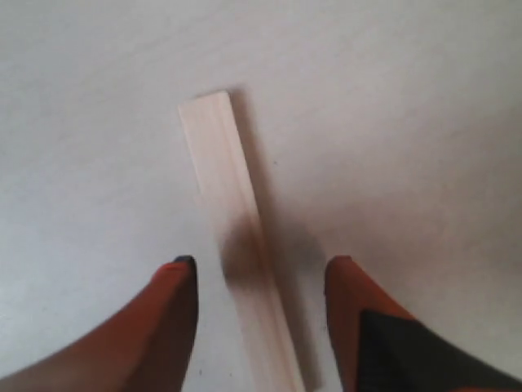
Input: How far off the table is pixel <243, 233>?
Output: 0.000 m.
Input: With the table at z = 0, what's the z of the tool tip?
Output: 0.022 m.
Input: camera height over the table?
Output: 0.139 m.
